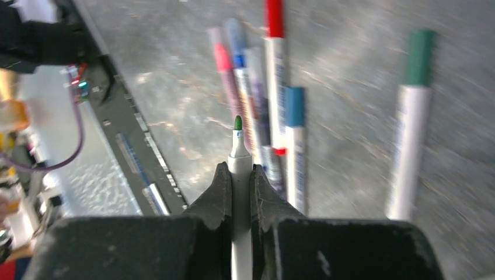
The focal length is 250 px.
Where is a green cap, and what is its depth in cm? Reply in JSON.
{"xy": [421, 37], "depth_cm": 14.2}
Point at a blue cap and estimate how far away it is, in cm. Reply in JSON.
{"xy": [294, 107], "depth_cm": 19.1}
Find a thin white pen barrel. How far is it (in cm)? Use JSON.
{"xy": [415, 94], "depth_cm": 14.9}
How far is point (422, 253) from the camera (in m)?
0.03
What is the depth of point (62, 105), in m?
0.52
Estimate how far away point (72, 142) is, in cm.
53.2
